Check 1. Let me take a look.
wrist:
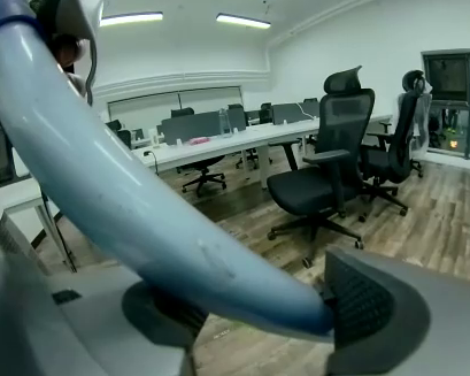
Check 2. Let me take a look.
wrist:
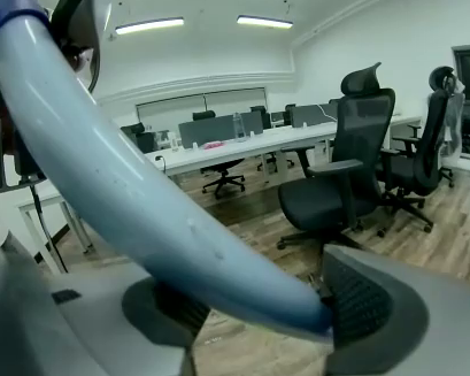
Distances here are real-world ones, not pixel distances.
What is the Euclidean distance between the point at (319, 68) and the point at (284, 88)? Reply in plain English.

Straight-line distance, the point at (319, 68) to the point at (284, 88): 1.36 meters.

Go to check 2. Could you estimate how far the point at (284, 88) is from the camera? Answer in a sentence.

The point at (284, 88) lies at roughly 4.45 meters from the camera.

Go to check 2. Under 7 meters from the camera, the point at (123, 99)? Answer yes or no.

yes

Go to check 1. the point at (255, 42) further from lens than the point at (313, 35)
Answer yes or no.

yes

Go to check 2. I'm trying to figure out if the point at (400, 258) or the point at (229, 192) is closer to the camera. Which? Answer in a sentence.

Between the point at (400, 258) and the point at (229, 192), the one closer to the camera is the point at (400, 258).

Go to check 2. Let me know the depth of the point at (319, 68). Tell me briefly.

The point at (319, 68) sits 3.21 meters from the camera.

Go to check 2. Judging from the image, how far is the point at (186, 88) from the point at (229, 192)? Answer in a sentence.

The straight-line distance between the point at (186, 88) and the point at (229, 192) is 3.01 meters.

